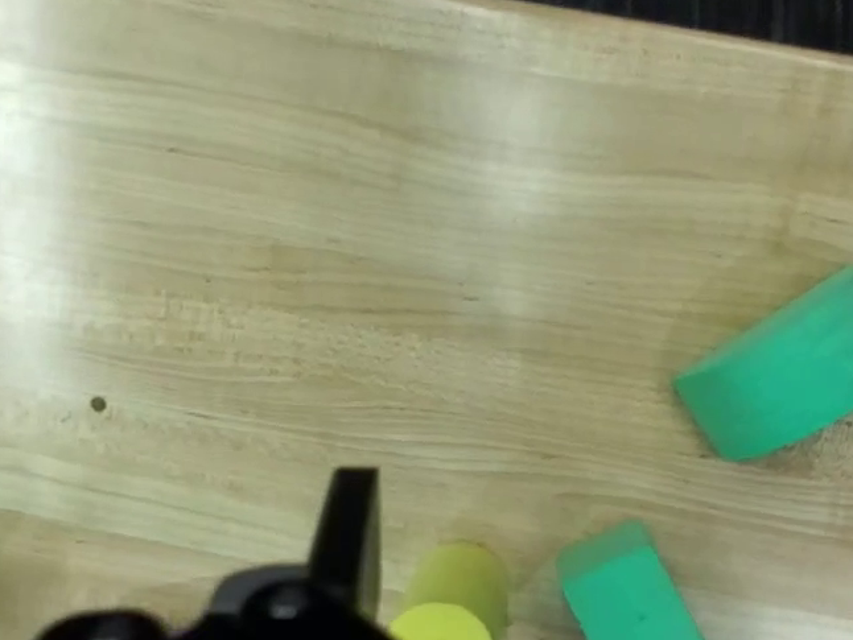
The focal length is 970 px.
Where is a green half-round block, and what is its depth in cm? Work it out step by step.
Pixel: (821, 354)
Edges: (763, 320), (830, 423)
Span in pixels = sqrt((830 - 763)^2 + (423 - 320)^2) = 123 px
Actual span: about 4.2 cm
Distance = focal length * actual span / span in pixels = 970 * 4.2 / 123 = 33.1 cm
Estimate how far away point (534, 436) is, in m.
0.383
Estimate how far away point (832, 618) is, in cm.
38.3
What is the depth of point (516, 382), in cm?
38.1
